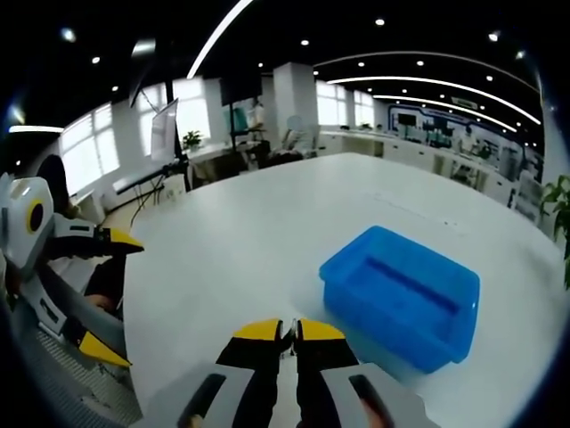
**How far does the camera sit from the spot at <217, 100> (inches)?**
Close to 137.1in.

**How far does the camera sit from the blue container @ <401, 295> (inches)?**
Close to 7.4in.

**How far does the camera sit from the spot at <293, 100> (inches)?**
Close to 134.4in.

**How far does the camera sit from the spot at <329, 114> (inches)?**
Close to 185.3in.

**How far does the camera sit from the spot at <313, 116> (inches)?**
Close to 154.3in.

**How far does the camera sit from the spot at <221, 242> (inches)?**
Close to 12.5in.

